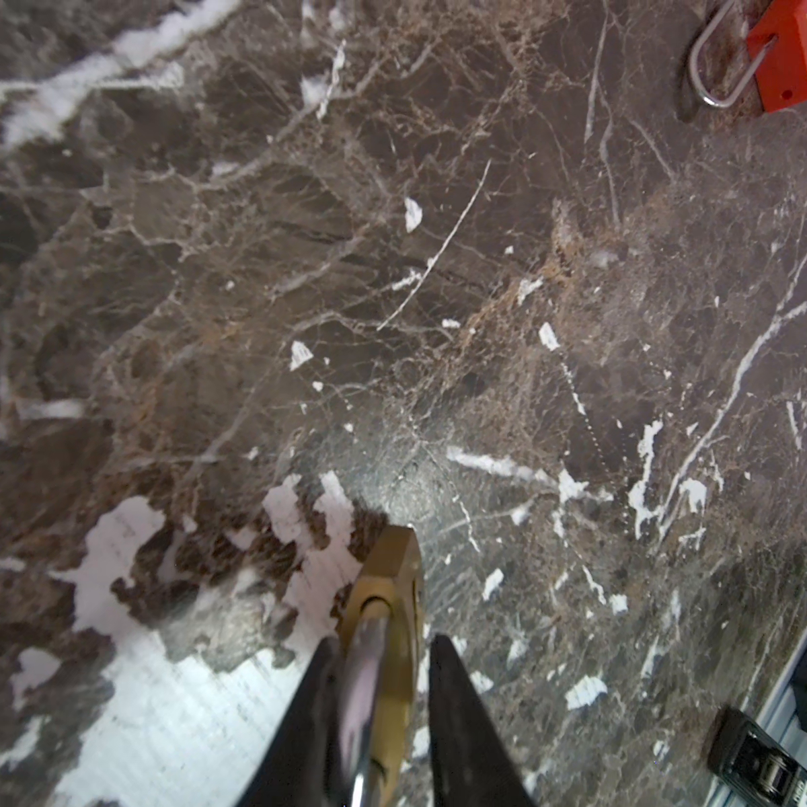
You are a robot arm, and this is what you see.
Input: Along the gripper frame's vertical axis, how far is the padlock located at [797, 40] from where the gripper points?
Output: 133 mm up
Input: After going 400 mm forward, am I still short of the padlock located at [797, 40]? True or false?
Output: false
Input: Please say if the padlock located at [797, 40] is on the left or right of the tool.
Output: right
